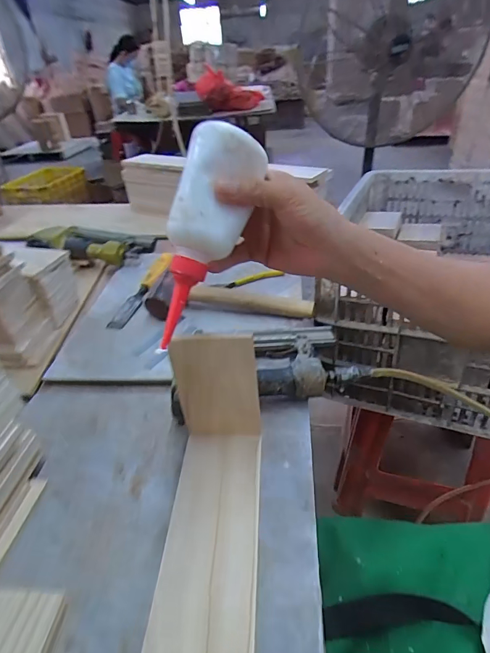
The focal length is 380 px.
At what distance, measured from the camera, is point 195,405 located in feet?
1.43

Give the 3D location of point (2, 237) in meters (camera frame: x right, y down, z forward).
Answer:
(-0.684, -0.251, 1.062)

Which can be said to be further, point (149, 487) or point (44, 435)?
point (44, 435)

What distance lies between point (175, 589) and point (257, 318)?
1.336ft

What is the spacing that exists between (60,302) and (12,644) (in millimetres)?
489

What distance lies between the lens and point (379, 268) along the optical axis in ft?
1.05

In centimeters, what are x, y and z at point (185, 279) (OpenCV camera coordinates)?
(-4.7, -3.6, 29.5)

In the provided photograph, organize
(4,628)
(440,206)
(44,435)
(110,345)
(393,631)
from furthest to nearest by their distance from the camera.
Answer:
(440,206), (110,345), (44,435), (393,631), (4,628)

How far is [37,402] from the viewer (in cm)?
53.8

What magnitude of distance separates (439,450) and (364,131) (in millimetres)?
1288

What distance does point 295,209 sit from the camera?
0.29 meters

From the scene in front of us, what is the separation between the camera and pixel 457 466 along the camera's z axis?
1.11 m

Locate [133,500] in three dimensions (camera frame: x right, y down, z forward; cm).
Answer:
(-12.1, 18.9, 40.9)

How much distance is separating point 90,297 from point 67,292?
160 millimetres

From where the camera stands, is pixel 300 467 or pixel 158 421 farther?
pixel 158 421

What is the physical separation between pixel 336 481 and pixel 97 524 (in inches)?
31.79

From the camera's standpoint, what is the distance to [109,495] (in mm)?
416

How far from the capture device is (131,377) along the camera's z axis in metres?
0.57

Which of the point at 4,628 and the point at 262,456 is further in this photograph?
the point at 262,456

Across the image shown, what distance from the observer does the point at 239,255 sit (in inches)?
13.82

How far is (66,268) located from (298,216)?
1.675 feet

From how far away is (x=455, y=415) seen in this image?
0.67 meters

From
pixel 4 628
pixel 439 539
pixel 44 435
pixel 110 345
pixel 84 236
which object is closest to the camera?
pixel 4 628
